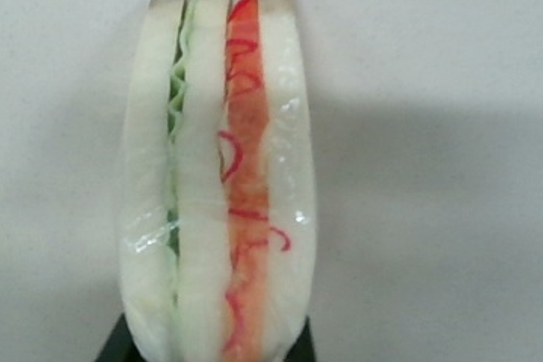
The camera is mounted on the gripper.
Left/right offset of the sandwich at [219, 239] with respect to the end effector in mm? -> 3 mm right
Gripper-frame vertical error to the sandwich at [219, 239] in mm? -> 38 mm up
